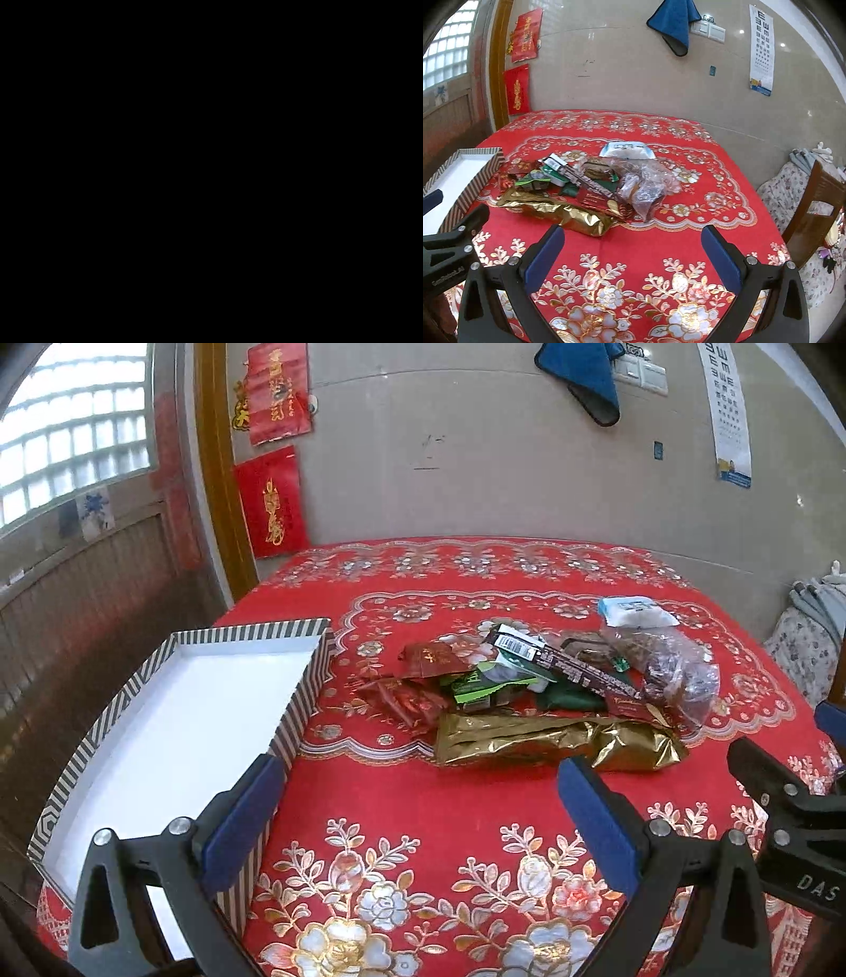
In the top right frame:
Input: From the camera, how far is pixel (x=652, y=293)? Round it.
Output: roughly 0.15 meters
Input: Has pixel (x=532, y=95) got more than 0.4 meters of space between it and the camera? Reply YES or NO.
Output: YES
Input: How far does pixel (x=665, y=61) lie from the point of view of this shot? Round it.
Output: roughly 0.54 meters
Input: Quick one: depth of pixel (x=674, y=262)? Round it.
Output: roughly 0.18 meters
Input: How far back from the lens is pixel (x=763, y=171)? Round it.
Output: roughly 0.85 meters
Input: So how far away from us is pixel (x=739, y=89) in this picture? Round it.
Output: roughly 0.58 meters
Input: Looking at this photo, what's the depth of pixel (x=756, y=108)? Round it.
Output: roughly 0.62 meters
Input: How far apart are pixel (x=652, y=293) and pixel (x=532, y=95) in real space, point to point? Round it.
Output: roughly 0.87 meters
